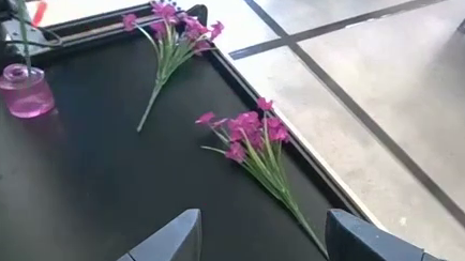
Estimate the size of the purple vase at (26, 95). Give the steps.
Real span ≈ 8.9 cm
Opposite edges: (14, 63), (34, 117)
Span in the image = √((34 − 14)² + (117 − 63)²) = 58 px
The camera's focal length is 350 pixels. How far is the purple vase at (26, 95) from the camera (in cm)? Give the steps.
Distance from the camera = focal length × real span / span in the image = 350 × 8.9 / 58 = 53.7 cm
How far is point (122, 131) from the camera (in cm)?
60.4
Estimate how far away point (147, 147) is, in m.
0.595
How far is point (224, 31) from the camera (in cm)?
208.2
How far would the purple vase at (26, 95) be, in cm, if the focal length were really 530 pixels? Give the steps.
Distance from the camera = focal length × real span / span in the image = 530 × 8.9 / 58 = 81.3 cm
